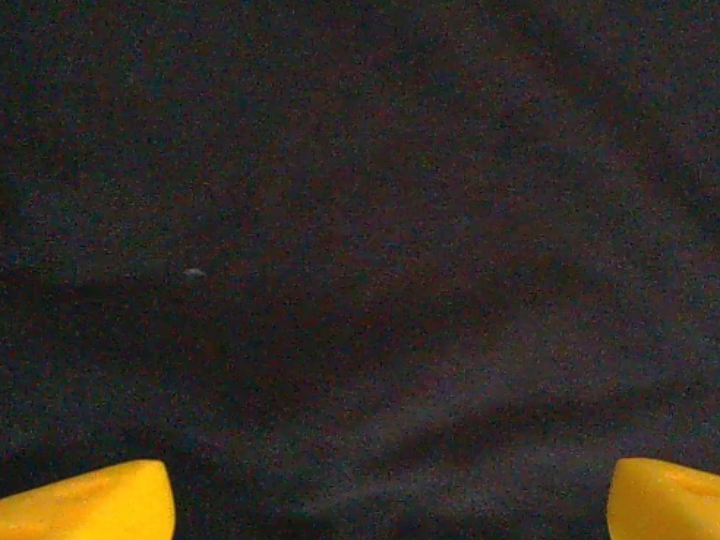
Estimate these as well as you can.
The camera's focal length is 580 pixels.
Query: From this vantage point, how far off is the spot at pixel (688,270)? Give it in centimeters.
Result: The camera is 17.8 centimeters from the spot at pixel (688,270).
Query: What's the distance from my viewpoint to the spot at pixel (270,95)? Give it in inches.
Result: 5.0 inches from the camera.
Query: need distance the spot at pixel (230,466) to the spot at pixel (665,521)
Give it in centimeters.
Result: I get 8.5 centimeters.
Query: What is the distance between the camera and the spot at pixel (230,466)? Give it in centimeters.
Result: Its depth is about 12.4 centimeters.
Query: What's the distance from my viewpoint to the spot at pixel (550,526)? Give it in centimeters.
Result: Around 15.7 centimeters.
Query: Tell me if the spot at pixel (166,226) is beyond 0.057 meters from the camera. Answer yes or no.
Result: yes
